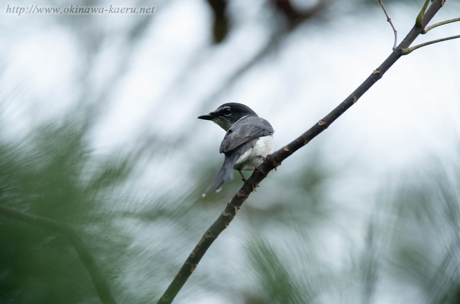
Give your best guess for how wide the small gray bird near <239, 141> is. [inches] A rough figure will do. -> 2 inches
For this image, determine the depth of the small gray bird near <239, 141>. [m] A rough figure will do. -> 0.30 meters
